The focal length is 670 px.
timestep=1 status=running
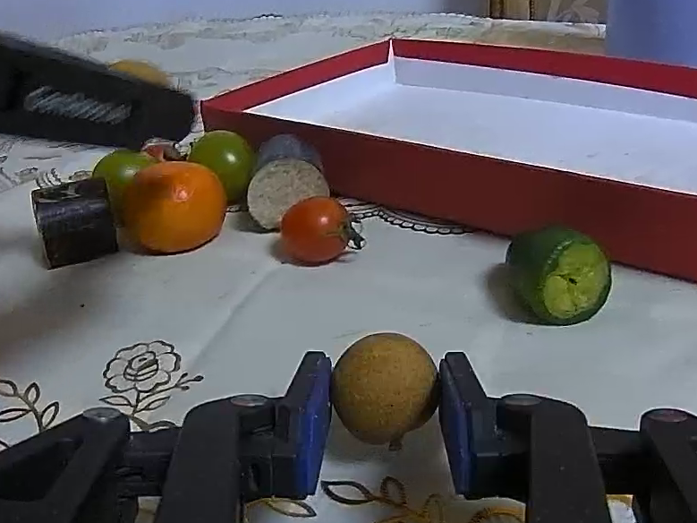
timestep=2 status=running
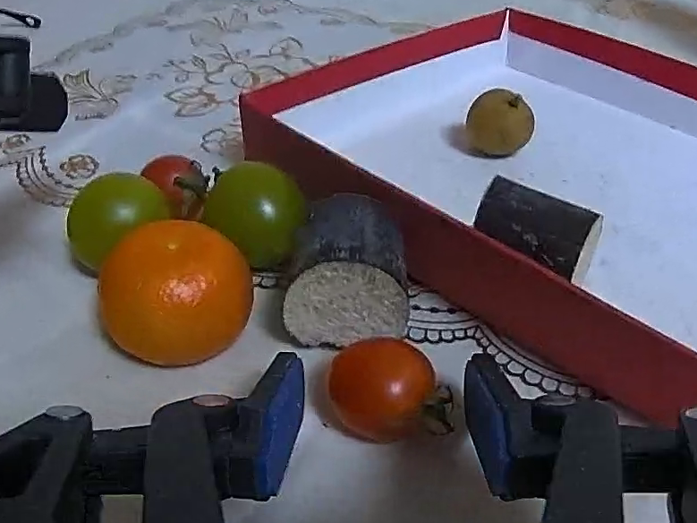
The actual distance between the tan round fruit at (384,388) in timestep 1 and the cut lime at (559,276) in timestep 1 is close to 9.5 cm.
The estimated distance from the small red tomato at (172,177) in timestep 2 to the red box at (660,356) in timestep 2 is 16.7 cm.
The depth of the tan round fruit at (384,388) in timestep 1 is 12.9 cm.
